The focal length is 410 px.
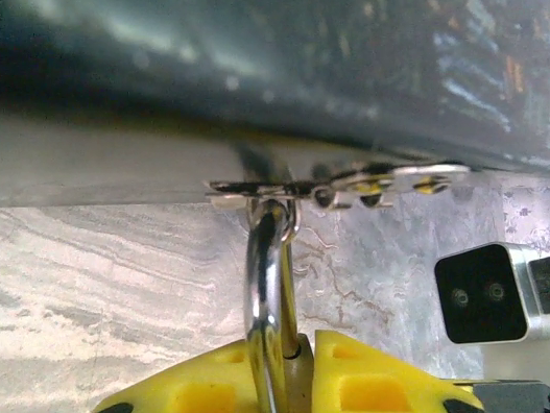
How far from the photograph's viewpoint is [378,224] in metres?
0.237

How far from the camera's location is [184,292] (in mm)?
128

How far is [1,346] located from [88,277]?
0.023 metres

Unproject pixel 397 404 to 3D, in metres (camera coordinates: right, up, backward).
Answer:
(0.019, -0.031, -0.064)

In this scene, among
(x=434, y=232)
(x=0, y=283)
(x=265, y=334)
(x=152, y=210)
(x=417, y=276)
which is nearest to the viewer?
(x=265, y=334)

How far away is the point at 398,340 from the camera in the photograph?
246mm

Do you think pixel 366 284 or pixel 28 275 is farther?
pixel 366 284

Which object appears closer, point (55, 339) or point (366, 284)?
point (55, 339)

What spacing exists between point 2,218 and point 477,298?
0.179m

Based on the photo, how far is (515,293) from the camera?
16.8 cm

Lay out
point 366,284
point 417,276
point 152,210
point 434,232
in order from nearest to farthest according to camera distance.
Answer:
point 152,210 < point 366,284 < point 417,276 < point 434,232

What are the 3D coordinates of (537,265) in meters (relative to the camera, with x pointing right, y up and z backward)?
(0.111, -0.025, -0.170)

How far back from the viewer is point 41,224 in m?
0.097

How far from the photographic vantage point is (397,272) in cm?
25.2

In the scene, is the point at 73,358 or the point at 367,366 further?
the point at 73,358

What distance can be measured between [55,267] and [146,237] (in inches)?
1.03

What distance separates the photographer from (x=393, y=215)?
256 millimetres

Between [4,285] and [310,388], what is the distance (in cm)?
7.0

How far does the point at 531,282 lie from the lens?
6.70 inches

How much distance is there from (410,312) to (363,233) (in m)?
0.080

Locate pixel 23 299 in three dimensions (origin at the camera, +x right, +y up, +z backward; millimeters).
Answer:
(-57, -21, -93)

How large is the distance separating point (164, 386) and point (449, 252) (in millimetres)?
314

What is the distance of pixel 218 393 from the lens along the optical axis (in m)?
0.070
